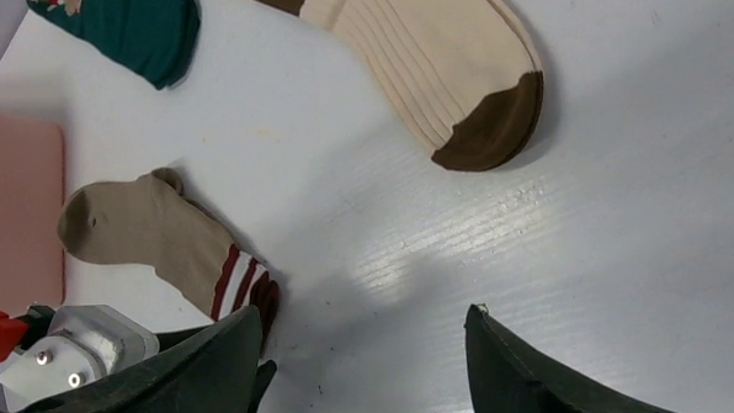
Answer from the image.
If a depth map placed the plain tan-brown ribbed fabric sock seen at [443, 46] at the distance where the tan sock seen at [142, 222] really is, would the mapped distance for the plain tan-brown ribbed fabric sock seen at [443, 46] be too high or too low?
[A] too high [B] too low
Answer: A
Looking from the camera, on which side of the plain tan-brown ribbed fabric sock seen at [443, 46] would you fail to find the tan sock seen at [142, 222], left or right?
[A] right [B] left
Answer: A
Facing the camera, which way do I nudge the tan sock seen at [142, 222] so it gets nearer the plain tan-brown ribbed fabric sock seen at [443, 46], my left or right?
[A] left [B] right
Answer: A
